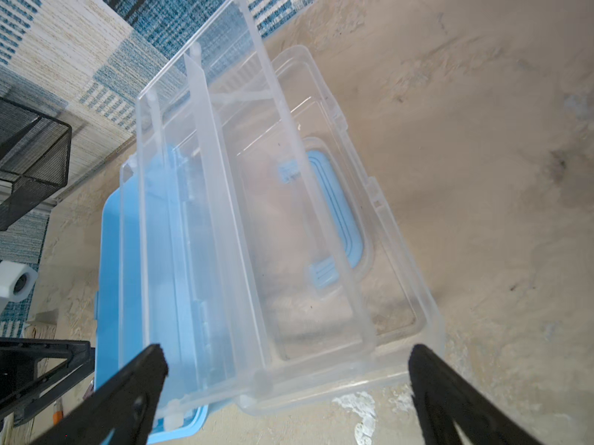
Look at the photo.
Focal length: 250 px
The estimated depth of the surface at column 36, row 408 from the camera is 23.1 centimetres.
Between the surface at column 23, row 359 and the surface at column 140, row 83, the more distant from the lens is the surface at column 140, row 83.
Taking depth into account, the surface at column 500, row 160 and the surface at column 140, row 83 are 52.8 centimetres apart.
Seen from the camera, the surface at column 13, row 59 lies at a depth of 37.2 centimetres.
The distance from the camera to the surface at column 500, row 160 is 18.9 centimetres.
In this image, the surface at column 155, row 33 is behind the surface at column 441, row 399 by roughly 29.1 centimetres.
